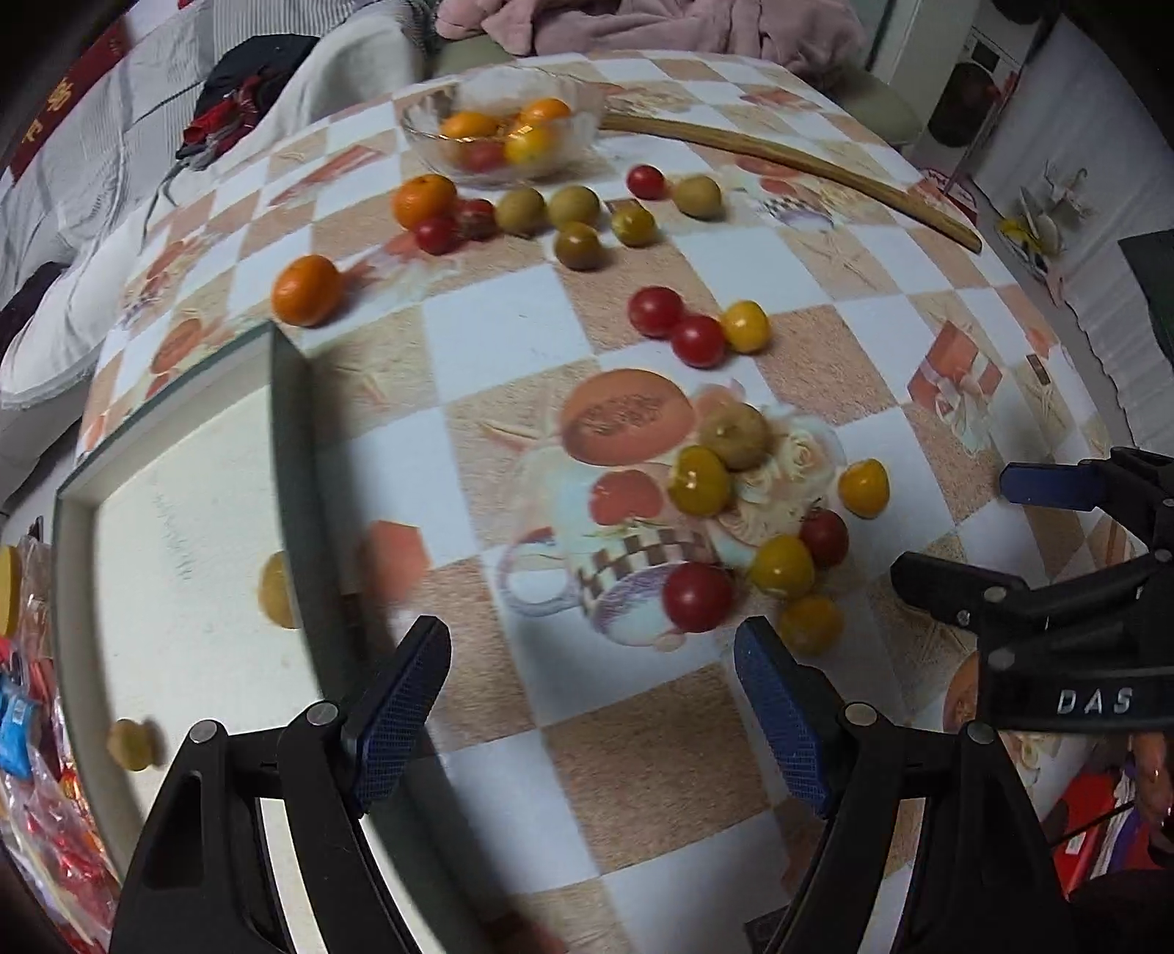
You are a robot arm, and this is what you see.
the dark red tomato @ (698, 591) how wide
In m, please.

It's about 0.023 metres across.

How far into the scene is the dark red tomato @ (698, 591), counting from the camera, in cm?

It's roughly 13.3 centimetres from the lens.

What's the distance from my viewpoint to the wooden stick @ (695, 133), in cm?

23.9 centimetres or so.

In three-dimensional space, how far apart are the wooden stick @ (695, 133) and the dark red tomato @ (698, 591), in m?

That's roughly 0.311 metres.

